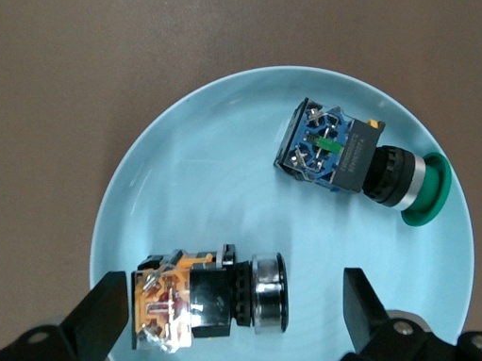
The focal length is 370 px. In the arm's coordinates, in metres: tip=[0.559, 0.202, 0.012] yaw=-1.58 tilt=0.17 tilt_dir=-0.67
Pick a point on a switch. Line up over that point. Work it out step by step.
Switch: at (204, 296)
Where the gripper would land: (237, 277)
Offset right in the image ≈ -0.014 m
Offset up in the image ≈ -0.003 m
Image right, in the arm's axes = (cos(yaw), sin(yaw)) = (cos(-1.58), sin(-1.58)) = (-0.009, -1.000)
Image up, in the arm's axes = (-sin(yaw), cos(yaw)) = (1.000, -0.009)
Move = offset right × image right + offset up × image up = -0.014 × (-0.009, -1.000) + (-0.003) × (1.000, -0.009) = (-0.003, 0.014) m
Target = tip + move = (0.559, 0.202) + (-0.003, 0.014) = (0.556, 0.216) m
Distance to move = √((-0.003)² + 0.014²) = 0.014 m
Lined up already (within 0.02 m)? 0.014 < 0.02, so yes
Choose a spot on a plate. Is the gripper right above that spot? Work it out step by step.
Plate: at (221, 162)
Where the gripper would land: (237, 277)
Offset right in the image ≈ -0.006 m
Offset up in the image ≈ 0.051 m
Image right, in the arm's axes = (cos(yaw), sin(yaw)) = (cos(-1.58), sin(-1.58)) = (-0.009, -1.000)
Image up, in the arm's axes = (-sin(yaw), cos(yaw)) = (1.000, -0.009)
Move = offset right × image right + offset up × image up = -0.006 × (-0.009, -1.000) + 0.051 × (1.000, -0.009) = (0.051, 0.006) m
Target = tip + move = (0.559, 0.202) + (0.051, 0.006) = (0.610, 0.208) m
Distance to move = √(0.051² + 0.006²) = 0.051 m
Lined up (within 0.02 m)? 0.051 ≥ 0.02, so no
